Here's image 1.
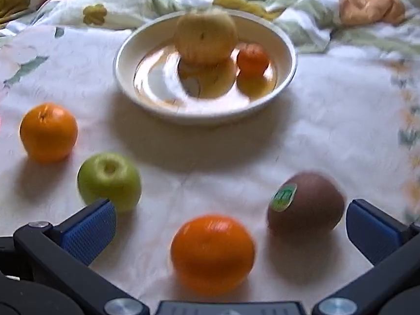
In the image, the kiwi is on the right.
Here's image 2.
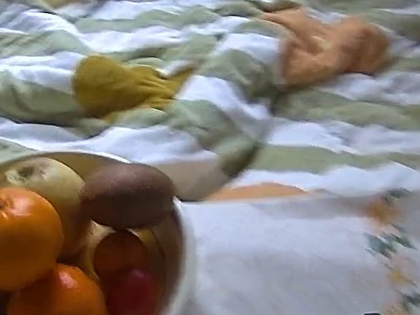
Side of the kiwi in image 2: left.
